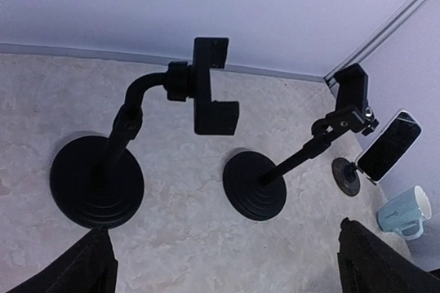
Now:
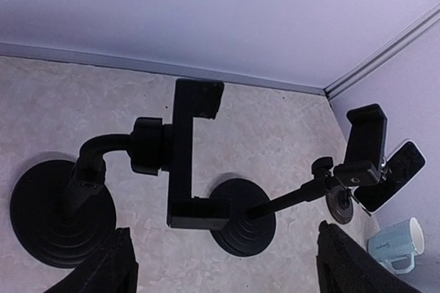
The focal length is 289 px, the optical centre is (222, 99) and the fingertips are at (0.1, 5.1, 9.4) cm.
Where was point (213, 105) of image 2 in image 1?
[221, 56]
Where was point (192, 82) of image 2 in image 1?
[206, 39]
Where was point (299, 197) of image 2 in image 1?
[302, 157]
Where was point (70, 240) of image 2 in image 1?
[104, 201]
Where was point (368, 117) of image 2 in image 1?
[350, 75]
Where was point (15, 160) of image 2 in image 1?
[52, 138]
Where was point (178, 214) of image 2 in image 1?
[204, 113]
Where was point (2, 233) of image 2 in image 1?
[42, 200]
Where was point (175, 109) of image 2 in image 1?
[195, 57]
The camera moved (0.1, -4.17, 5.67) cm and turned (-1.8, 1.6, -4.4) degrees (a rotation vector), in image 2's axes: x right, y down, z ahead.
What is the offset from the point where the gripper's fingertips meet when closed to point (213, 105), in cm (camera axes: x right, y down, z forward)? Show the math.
Match in image 1: (221, 56)
Lens distortion: small
With the camera's turn undone = (221, 56) rotated by (1.8, -1.6, 4.4) degrees = (217, 46)
Disparity in y = 46 - 105 = -59 px
Pixels from centre = 46 - 99 = -53 px
Depth = (focal length * move down - pixels from centre * move ahead) / disparity = (289 * (-4.17) - (-53) * 5.67) / (-59) = (-1205.13 - (-300.51)) / (-59) = -904.62 / (-59) = 15.3 cm
Right of the camera = (x - centre x) * depth / focal length = (213 - 222) * 15.3 / 289 = -0.5 cm
Down from the camera = (y - centre y) * depth / focal length = (105 - 99) * 15.3 / 289 = 0.3 cm
From the fingertips = (right, down, depth) - fingertips = (-0.5, 0.3, 15.3) - (0.1, 5.1, 9.4) = (-0.6, -4.8, 5.9) cm
Is that point where the fingertips would close? no
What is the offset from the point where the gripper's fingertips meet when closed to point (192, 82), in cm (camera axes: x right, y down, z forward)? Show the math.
Match in image 1: (206, 39)
Lens distortion: small
With the camera's turn undone = (206, 39) rotated by (1.8, -1.6, 4.4) degrees = (203, 28)
Disparity in y = 28 - 82 = -54 px
Pixels from centre = 28 - 99 = -71 px
Depth = (focal length * move down - pixels from centre * move ahead) / disparity = (289 * (-4.17) - (-71) * 5.67) / (-54) = (-1205.13 - (-402.57)) / (-54) = -802.56 / (-54) = 14.9 cm
Right of the camera = (x - centre x) * depth / focal length = (192 - 222) * 14.9 / 289 = -1.5 cm
Down from the camera = (y - centre y) * depth / focal length = (82 - 99) * 14.9 / 289 = -0.9 cm
From the fingertips = (right, down, depth) - fingertips = (-1.5, -0.9, 14.9) - (0.1, 5.1, 9.4) = (-1.6, -6.0, 5.5) cm
Is that point where the fingertips would close? no
